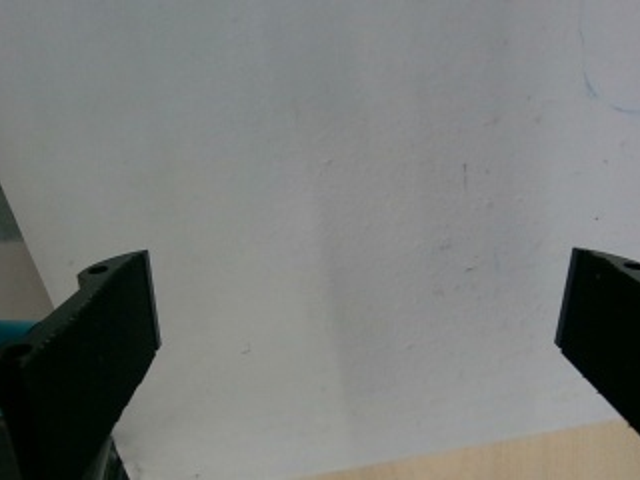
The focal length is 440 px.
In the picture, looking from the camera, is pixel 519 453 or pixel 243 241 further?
pixel 519 453

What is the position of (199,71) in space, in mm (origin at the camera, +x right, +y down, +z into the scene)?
(-58, -81, 207)

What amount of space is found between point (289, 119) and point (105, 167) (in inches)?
3.82

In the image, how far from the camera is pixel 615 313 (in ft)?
0.28

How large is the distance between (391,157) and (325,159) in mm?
34

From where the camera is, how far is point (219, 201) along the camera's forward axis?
227 mm

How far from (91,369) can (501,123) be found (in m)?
0.21

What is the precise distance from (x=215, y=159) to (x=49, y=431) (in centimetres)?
17.3

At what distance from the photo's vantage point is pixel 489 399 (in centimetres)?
27.5

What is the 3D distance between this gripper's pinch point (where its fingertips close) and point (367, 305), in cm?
14.2

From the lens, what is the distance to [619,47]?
215 millimetres

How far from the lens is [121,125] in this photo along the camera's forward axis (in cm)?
21.3

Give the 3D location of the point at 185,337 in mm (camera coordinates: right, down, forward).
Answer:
(-78, 56, 250)

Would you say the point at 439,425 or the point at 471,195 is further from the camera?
the point at 439,425

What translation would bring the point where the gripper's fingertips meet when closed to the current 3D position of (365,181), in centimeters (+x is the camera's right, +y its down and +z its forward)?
(1.7, -3.7, 11.5)

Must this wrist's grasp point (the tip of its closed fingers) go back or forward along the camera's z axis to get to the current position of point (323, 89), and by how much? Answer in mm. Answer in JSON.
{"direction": "forward", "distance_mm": 101}

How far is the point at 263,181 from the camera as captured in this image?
22.5 centimetres

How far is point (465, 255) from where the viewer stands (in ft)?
0.80

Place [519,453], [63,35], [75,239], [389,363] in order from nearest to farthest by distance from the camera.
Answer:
[63,35] → [75,239] → [389,363] → [519,453]

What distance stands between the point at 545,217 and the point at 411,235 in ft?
0.24

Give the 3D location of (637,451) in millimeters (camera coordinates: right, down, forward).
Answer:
(229, 153, 318)

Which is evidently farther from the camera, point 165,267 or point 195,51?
point 165,267

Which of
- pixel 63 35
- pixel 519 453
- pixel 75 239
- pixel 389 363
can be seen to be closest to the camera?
pixel 63 35

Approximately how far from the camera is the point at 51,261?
23.2 cm

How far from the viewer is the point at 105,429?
7.7cm

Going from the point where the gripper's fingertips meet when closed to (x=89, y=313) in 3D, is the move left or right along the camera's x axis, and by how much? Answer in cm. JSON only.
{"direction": "left", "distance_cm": 4.6}

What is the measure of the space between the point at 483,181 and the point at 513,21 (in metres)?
0.08
